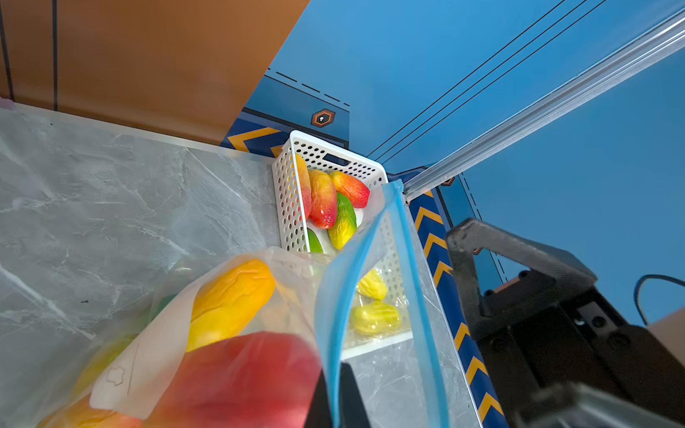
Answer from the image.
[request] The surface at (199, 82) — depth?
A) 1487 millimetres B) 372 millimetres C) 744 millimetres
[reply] B
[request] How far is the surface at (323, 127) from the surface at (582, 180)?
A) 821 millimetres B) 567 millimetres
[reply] B
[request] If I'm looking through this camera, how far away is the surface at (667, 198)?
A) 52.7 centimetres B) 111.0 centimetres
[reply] A
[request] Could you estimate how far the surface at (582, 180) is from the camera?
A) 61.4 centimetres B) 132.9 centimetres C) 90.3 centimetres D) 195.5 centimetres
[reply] A
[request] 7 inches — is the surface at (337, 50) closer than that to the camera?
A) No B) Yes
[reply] A
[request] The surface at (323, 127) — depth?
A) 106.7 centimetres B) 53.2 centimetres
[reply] B
